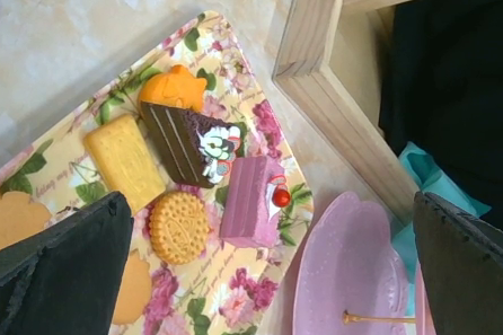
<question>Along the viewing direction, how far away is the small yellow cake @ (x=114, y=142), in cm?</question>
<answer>28.7cm</answer>
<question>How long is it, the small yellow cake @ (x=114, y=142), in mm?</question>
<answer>55mm</answer>
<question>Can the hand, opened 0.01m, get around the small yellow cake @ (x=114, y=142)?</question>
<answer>no</answer>
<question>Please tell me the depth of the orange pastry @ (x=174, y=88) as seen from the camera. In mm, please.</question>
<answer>324mm</answer>
